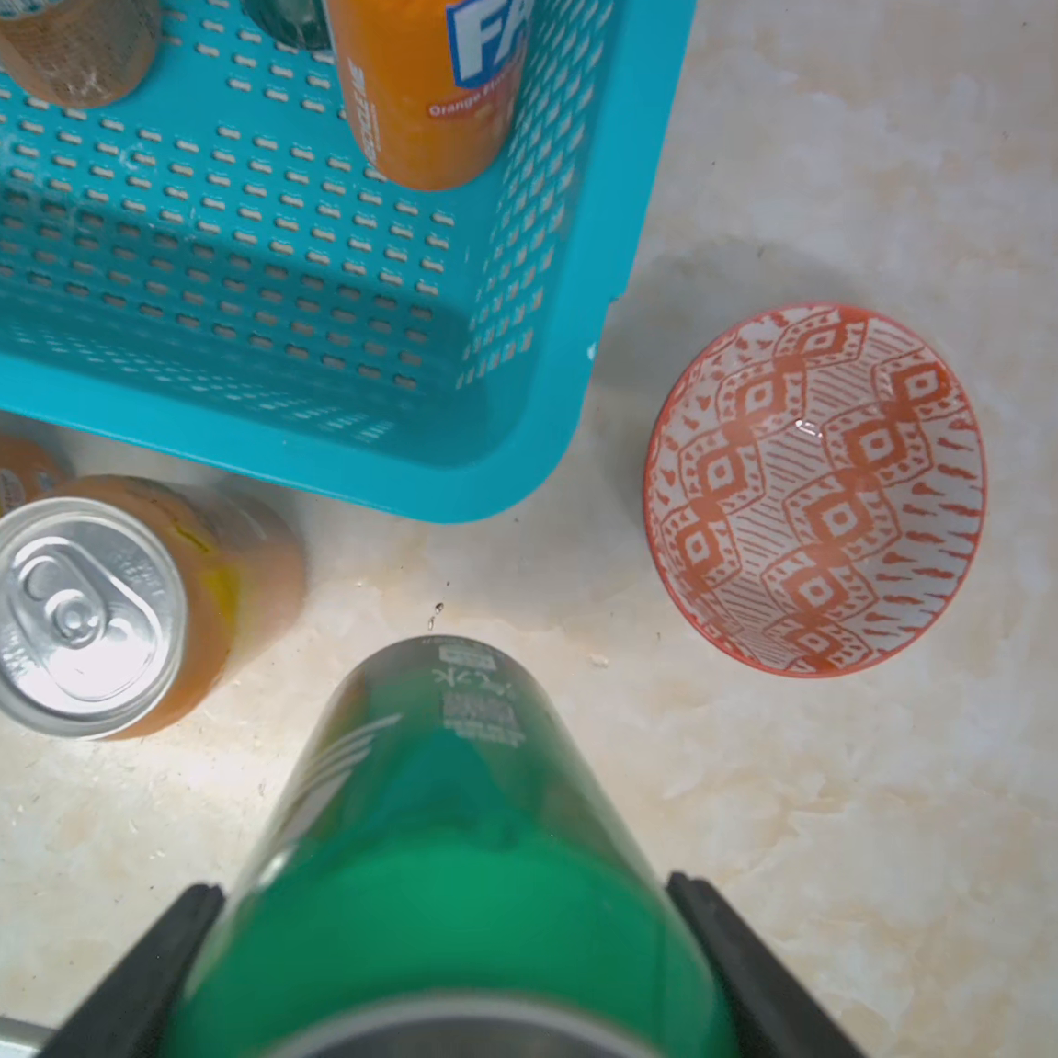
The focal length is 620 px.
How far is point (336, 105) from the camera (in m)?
0.246
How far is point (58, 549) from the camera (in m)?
0.145
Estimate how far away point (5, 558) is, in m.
0.144
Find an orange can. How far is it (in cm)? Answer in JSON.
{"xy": [426, 21], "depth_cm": 15.4}
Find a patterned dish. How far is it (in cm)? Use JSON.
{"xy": [813, 466], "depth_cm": 24.2}
